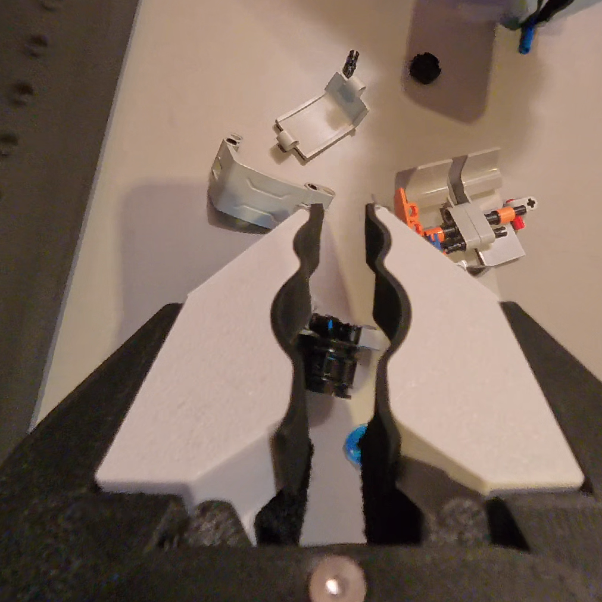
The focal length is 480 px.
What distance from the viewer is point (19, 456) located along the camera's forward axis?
2.88 inches

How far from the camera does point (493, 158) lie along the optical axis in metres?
0.22

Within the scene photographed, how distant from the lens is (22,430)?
0.615 ft

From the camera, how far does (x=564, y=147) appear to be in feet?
0.80

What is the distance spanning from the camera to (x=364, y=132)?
0.756 feet

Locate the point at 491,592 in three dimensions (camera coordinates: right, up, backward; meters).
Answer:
(0.020, -0.029, -0.051)

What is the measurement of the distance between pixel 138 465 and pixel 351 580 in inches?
1.27

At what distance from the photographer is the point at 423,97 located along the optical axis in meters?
0.24

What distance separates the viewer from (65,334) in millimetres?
203

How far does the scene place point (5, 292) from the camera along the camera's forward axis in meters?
0.18

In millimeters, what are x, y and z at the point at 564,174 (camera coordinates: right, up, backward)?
(144, 70, -242)

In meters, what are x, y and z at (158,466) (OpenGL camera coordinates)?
(-0.019, -0.022, -0.069)

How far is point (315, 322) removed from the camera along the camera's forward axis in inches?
7.60
